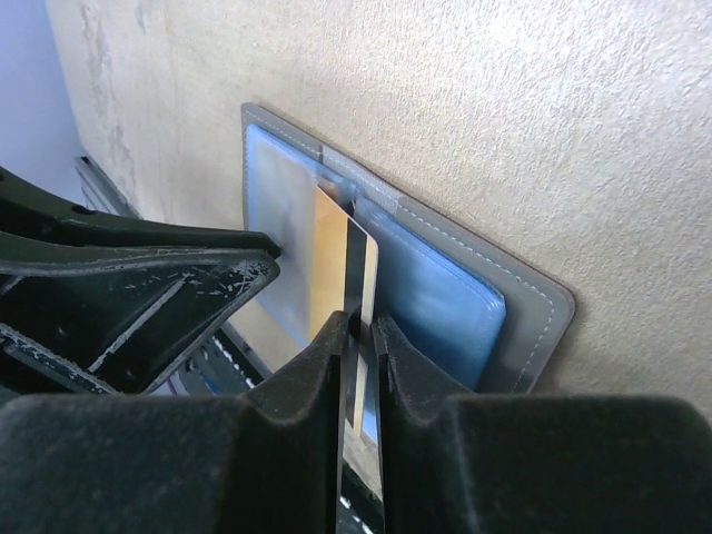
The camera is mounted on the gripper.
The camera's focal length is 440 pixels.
- Is the grey card holder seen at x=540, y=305 leftward or rightward of the gripper?
= right
- Give me the depth of the grey card holder. In cm, please. Leave out the unit.
= 11
